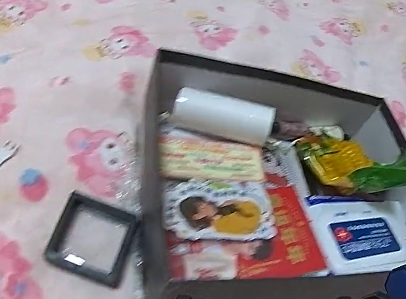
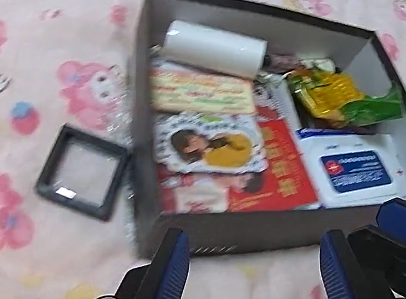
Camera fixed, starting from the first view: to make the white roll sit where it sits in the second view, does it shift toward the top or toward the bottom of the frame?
Toward the top
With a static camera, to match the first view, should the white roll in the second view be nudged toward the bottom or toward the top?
Toward the bottom
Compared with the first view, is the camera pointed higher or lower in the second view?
Lower
